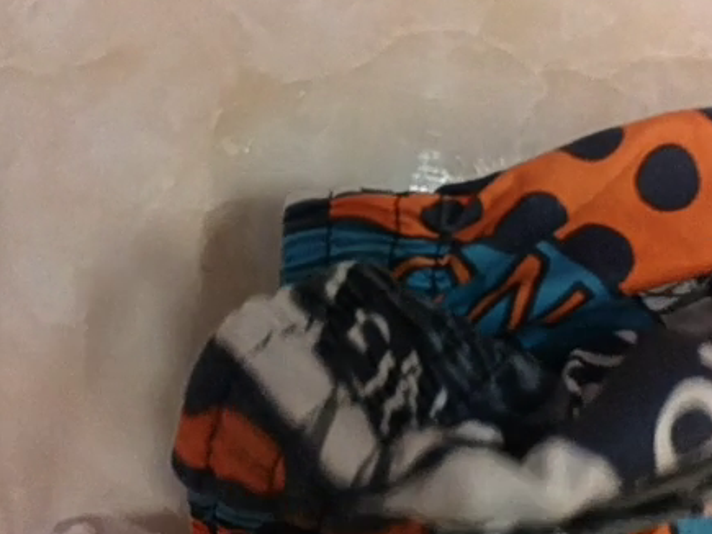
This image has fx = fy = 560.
How far off is the spot at x=22, y=402 from whoever took this picture? Use centimetres.
11.4 centimetres
How far off is the spot at x=436, y=249 from whoever took this picture? Use centimetres.
9.2 centimetres
How far off is the spot at x=103, y=333 from whoever took this picture? Use centimetres.
11.3 centimetres
How far off is the spot at x=105, y=36 from whoever took this picture? Use centimetres.
11.2 centimetres
How far off is the spot at x=169, y=4 from whoever took this picture? Use centimetres.
11.2 centimetres
How far off is the spot at x=356, y=318 from whoever took this picture? Use centimetres.
8.0 centimetres
